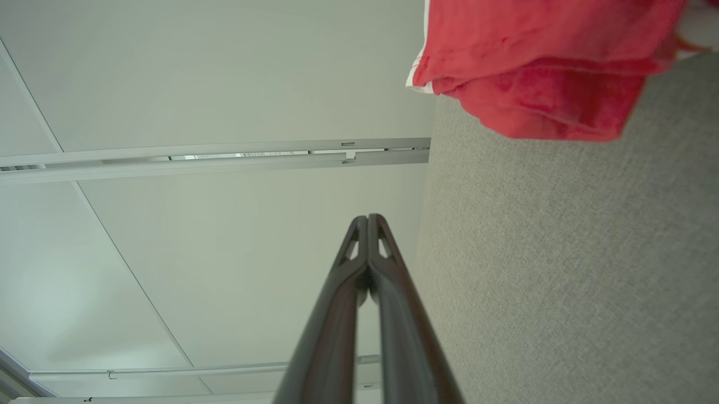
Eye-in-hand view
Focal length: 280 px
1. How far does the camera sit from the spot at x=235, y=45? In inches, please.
I'd estimate 23.6 in.
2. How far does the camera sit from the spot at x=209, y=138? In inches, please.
I'd estimate 27.6 in.
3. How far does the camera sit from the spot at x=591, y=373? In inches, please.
I'd estimate 5.6 in.
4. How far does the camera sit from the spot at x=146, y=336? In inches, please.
I'd estimate 40.6 in.
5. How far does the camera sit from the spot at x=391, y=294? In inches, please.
I'd estimate 2.7 in.
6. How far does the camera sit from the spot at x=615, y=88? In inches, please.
I'd estimate 3.1 in.
